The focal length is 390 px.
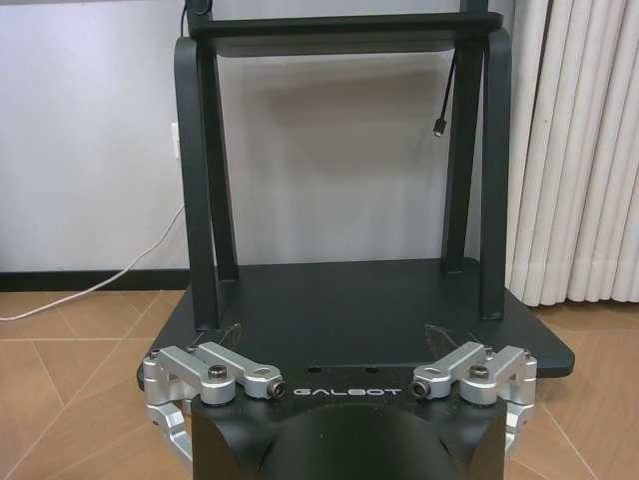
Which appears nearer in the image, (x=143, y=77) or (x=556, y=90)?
(x=556, y=90)

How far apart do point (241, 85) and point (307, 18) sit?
0.353 m

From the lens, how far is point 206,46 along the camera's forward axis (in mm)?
665

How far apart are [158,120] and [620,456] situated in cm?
106.3

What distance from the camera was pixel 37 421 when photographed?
0.637m

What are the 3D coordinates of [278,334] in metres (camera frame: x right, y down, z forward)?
(-0.064, 0.163, 0.702)

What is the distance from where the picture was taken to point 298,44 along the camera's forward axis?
26.86 inches

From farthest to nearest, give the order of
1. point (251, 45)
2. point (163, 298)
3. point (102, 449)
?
point (163, 298) → point (251, 45) → point (102, 449)

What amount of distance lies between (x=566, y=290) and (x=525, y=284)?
0.347 ft

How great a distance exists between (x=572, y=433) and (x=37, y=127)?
1.250 metres

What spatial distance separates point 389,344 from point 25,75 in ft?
3.277

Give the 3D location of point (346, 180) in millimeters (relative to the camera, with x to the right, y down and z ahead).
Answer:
(81, -154, 962)

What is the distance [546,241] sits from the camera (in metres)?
0.835

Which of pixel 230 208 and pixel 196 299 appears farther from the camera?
pixel 230 208

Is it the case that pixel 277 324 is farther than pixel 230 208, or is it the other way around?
pixel 230 208

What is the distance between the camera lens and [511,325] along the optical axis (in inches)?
27.56

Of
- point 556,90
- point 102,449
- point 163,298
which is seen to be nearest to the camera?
point 102,449

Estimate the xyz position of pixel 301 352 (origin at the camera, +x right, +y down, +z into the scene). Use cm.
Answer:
(-2.1, 18.1, 65.0)

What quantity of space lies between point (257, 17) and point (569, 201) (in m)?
0.772

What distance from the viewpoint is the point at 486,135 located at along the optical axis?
66.5 centimetres

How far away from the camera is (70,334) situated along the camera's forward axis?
0.876 metres

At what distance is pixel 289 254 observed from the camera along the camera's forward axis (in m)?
1.030

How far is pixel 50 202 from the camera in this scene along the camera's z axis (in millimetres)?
1001
